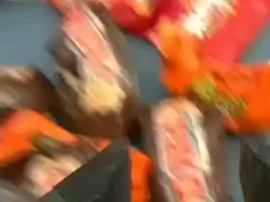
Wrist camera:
Looking at this photo, what's the depth of the candy at <177, 158>?
14.7 centimeters, roughly.

Next: the spot at pixel <247, 173> or the spot at pixel <181, 71>, which is closer to the camera?
I'd say the spot at pixel <247, 173>.

I want to know how far the spot at pixel <243, 132> is from the camera.
It's about 18.2 centimeters away.

How far away does the spot at pixel <181, 126> sit from the point where this was shot?
Roughly 15.8 centimeters.

What depth does the camera see the spot at pixel <219, 50> at?
It's roughly 21.3 centimeters from the lens.

The spot at pixel <113, 24> — depth?
19.0 centimeters, roughly.

